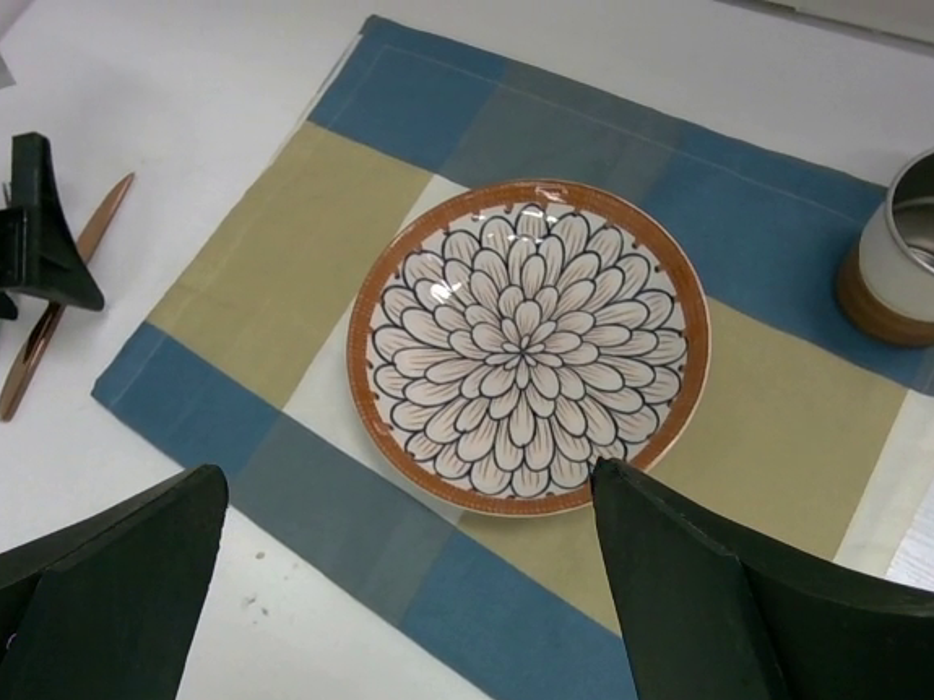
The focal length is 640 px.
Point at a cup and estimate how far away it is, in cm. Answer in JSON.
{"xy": [902, 246], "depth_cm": 29.5}
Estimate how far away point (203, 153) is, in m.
0.504
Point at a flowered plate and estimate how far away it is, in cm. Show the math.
Position in the image: (525, 343)
Opposite edges: (348, 348), (709, 348)
Apparent size = 709 - 348 = 361 px
Actual size ≈ 20.3 cm
Depth = focal length · actual size / apparent size = 640 · 20.3 / 361 = 36.0 cm
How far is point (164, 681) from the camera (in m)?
0.115
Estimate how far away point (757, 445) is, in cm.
34.8
